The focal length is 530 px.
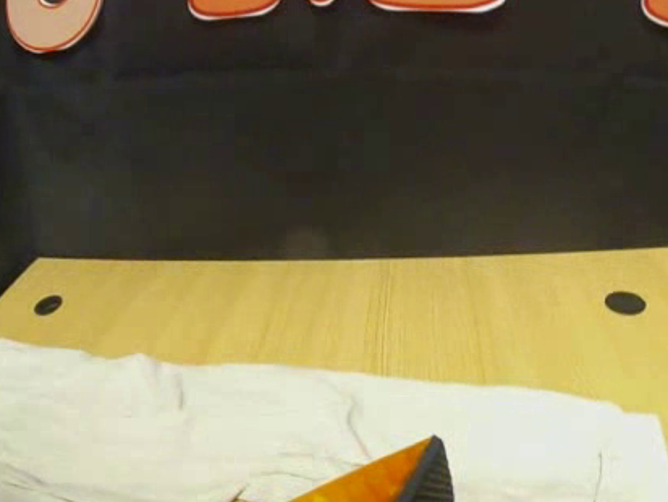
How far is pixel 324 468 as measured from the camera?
0.39 meters

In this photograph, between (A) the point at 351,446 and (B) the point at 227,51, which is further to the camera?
(B) the point at 227,51

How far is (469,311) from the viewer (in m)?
0.59

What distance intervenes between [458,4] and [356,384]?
1.462 ft

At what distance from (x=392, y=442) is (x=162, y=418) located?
231mm

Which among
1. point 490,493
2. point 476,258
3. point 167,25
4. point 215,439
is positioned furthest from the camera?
point 476,258

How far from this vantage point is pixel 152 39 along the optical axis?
568mm

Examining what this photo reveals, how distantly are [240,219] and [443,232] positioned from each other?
27.9cm

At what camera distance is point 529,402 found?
430 millimetres

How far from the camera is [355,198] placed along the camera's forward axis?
25.86 inches

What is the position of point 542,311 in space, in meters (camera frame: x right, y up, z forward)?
(0.242, -0.084, 0.571)

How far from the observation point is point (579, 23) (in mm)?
464

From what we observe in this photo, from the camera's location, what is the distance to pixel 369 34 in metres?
0.52

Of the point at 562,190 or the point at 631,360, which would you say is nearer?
the point at 631,360

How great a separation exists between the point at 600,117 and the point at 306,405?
0.48 m

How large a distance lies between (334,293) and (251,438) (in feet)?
0.86

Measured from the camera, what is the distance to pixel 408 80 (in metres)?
0.55

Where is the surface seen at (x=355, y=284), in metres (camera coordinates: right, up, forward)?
(0.026, -0.048, 0.674)

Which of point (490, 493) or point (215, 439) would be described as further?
point (215, 439)

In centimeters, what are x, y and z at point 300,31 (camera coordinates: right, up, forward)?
(-5.8, 26.4, 53.3)

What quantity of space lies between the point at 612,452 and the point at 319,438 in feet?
0.81

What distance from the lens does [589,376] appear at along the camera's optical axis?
46.2cm

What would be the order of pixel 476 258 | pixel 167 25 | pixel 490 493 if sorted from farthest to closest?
1. pixel 476 258
2. pixel 167 25
3. pixel 490 493
